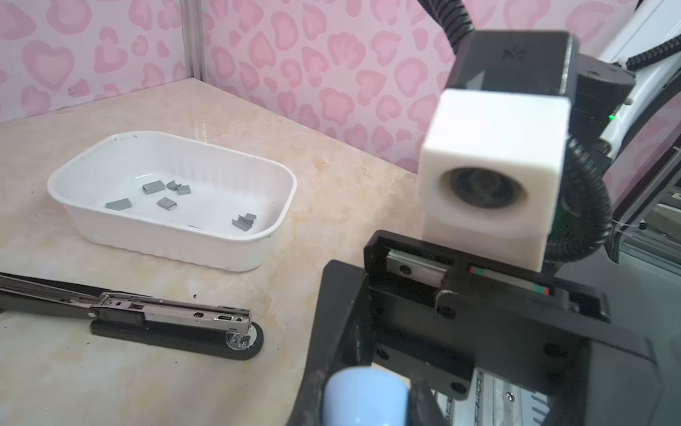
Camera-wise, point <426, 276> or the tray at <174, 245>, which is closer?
Point <426, 276>.
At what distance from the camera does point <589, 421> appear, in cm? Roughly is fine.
8 centimeters.
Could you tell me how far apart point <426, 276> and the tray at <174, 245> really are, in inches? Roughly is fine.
12 inches.
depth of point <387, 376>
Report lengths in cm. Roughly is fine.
8 centimeters.
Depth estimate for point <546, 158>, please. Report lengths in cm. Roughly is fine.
7 centimeters.
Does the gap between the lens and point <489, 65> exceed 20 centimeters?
No.
